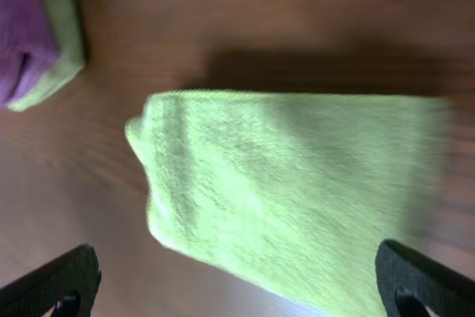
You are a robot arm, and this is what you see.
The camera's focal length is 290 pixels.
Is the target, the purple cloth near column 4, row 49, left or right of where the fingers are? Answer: Left!
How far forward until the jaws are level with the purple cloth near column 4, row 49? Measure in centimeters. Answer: About 18.9 cm.
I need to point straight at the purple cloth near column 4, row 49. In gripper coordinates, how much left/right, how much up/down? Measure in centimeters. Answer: 19.7 cm to the left, then 5.5 cm up.
